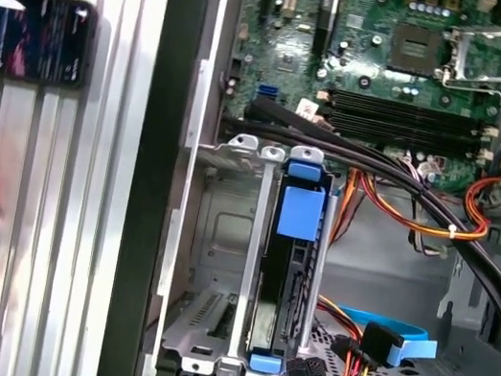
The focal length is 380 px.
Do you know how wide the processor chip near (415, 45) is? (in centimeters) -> Roughly 4.3 cm
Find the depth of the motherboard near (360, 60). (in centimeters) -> Roughly 33.6 cm
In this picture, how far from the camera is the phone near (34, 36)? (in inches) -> Roughly 13.3 in
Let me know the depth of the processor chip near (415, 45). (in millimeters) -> Roughly 335 mm
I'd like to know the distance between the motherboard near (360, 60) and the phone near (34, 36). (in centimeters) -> Roughly 29.4 cm
